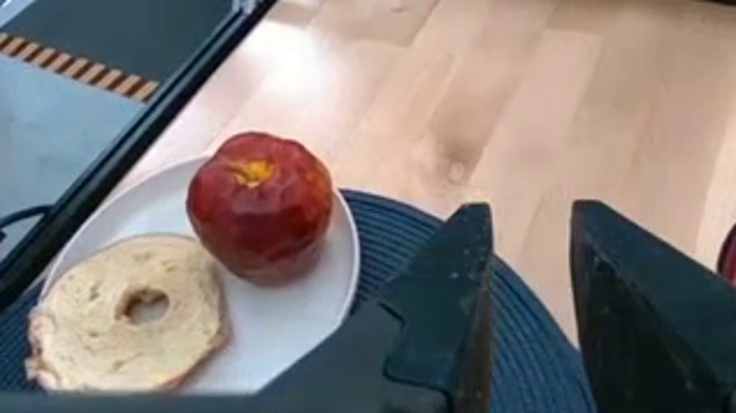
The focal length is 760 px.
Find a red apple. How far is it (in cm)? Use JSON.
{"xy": [261, 200], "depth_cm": 38.1}
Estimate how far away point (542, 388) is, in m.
0.39
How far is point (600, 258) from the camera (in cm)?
8.9
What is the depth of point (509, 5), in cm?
62.2
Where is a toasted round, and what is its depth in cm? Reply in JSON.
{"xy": [133, 312], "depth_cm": 42.9}
